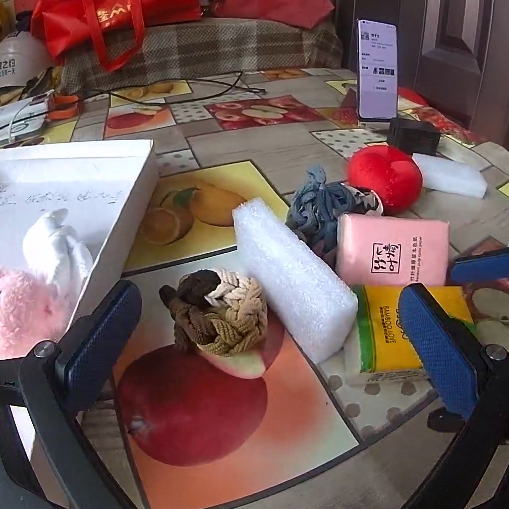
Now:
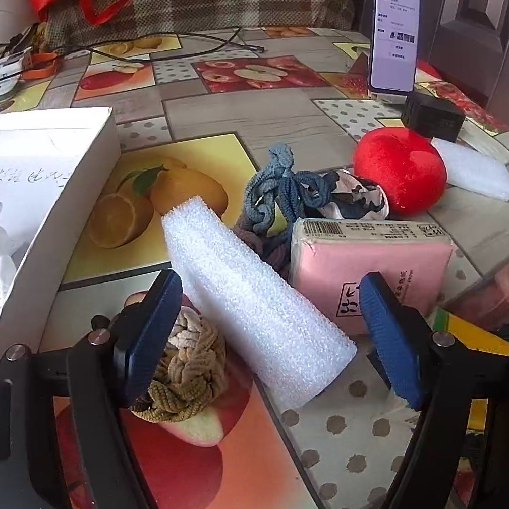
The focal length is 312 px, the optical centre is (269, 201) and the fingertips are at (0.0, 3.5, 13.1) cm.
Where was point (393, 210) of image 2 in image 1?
[385, 208]
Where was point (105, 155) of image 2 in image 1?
[151, 177]
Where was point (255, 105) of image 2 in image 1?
[264, 138]
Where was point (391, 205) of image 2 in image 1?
[383, 204]
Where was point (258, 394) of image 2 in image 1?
[290, 337]
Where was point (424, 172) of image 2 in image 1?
[403, 177]
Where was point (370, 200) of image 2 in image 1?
[367, 202]
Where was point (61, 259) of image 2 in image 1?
[124, 252]
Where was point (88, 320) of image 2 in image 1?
[155, 291]
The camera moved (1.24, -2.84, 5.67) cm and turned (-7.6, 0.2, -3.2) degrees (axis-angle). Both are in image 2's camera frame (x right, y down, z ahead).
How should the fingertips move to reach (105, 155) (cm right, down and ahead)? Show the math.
Same point in image 1: (151, 177)
Lens distortion: too large to triangulate
Depth ≈ 19.3 cm
Right of the camera ≈ -11.4 cm
Down from the camera ≈ -3.2 cm
Offset = (right, down, depth) − fingertips = (-11.4, -3.2, 19.3) − (0.0, 3.5, 13.1) = (-11.4, -6.7, 6.2) cm
Between the fingers? no
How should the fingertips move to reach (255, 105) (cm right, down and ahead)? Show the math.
Same point in image 1: (264, 138)
Lens distortion: small
Corrected for the turn = (264, 138) rotated by (7.6, -0.2, 3.2) degrees = (268, 93)
Shift in x = 268 − 255 = 13 px
Pixels from centre = 268 − 269 = -1 px
Depth = (focal length × move right − pixels from centre × move ahead) / shift = (312 × 1.24 − (-1) × 5.67) / 13 = (386.88 − (-5.67)) / 13 = 392.55 / 13 = 30.2 cm
Right of the camera ≈ -1.4 cm
Down from the camera ≈ -9.6 cm
Offset = (right, down, depth) − fingertips = (-1.4, -9.6, 30.2) − (0.0, 3.5, 13.1) = (-1.4, -13.1, 17.1) cm
Between the fingers? no
